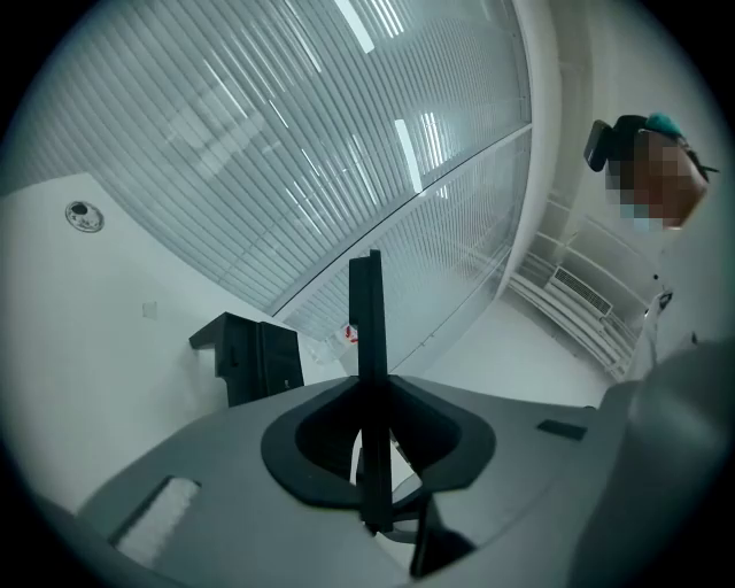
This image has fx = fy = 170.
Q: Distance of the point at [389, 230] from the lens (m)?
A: approx. 0.502 meters
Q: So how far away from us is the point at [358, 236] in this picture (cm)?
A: approx. 45.7 centimeters
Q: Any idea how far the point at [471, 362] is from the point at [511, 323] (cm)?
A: approx. 85.2 centimeters
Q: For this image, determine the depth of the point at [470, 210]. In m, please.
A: approx. 0.673 meters
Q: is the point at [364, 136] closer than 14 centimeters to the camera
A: no
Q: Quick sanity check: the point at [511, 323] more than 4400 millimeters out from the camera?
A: no
